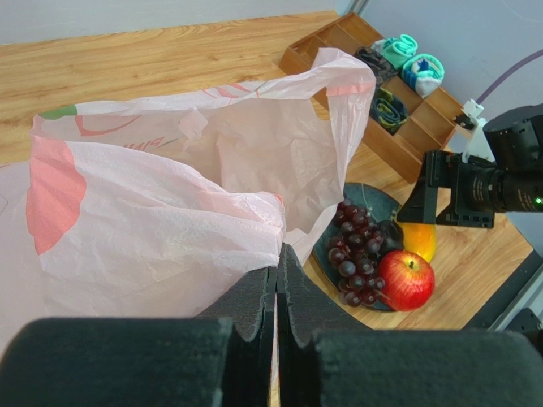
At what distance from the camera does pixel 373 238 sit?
502 mm

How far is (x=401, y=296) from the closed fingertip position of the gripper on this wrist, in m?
0.375

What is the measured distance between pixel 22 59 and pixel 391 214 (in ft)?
1.983

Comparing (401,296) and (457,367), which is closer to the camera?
(457,367)

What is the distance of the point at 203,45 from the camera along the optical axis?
2.204ft

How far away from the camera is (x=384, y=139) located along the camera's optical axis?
2.193 feet

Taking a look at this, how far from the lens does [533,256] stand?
0.732 m

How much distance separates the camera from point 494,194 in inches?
17.13

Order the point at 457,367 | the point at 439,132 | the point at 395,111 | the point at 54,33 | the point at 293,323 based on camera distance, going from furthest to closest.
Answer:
1. the point at 439,132
2. the point at 395,111
3. the point at 54,33
4. the point at 293,323
5. the point at 457,367

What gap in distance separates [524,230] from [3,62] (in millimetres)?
998

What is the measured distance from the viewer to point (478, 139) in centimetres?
47.8

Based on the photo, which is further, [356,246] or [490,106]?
[490,106]

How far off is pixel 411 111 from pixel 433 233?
1.087 ft

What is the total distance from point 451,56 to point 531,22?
0.152 metres

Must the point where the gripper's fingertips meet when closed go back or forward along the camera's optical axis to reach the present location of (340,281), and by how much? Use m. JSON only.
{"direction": "forward", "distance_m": 0.320}

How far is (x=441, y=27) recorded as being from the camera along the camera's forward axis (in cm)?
77.7

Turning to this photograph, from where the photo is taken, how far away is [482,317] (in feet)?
1.960

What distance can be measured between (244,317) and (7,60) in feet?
2.018

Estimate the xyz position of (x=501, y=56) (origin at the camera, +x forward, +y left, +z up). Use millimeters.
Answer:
(715, -456, 291)

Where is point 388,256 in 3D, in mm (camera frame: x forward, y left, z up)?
(502, -161, -73)

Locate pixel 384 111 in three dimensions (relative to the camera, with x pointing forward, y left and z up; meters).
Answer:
(0.683, -0.211, 0.173)

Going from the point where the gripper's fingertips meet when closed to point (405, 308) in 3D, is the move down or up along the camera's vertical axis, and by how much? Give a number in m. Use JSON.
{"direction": "down", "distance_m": 0.119}

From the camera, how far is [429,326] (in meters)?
0.550

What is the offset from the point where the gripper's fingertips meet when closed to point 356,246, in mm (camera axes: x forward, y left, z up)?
(341, -111, -38)

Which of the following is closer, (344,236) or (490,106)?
(344,236)

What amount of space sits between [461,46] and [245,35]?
45.1cm

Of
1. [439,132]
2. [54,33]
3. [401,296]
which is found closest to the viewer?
[401,296]
